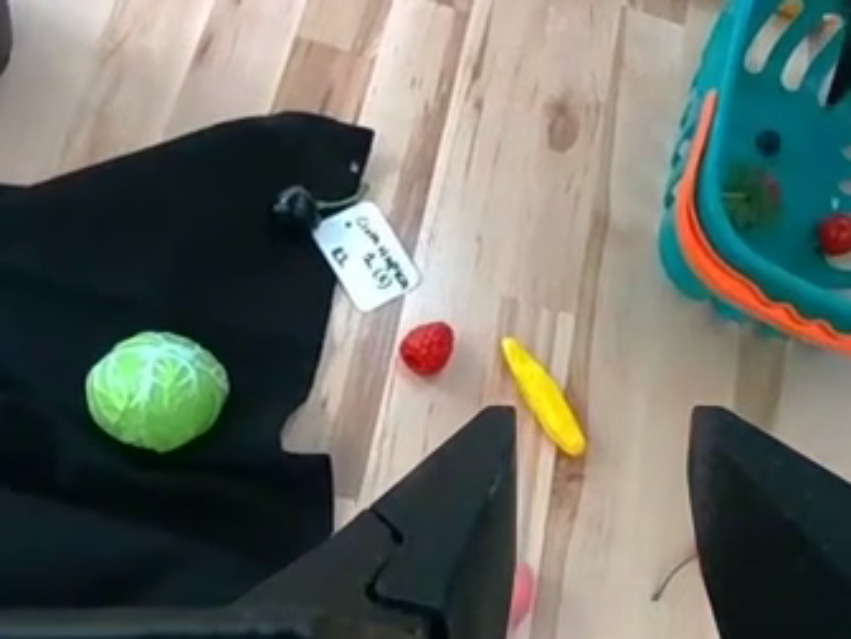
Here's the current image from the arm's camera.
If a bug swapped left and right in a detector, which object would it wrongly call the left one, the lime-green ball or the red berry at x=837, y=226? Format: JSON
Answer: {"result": "the red berry"}
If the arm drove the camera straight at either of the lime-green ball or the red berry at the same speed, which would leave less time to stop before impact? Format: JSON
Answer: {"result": "the lime-green ball"}
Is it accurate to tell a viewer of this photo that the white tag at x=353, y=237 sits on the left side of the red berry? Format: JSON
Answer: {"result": "yes"}
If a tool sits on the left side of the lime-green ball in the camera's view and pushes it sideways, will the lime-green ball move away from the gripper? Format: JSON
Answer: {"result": "no"}
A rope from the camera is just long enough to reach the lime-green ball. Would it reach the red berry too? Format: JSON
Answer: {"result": "no"}
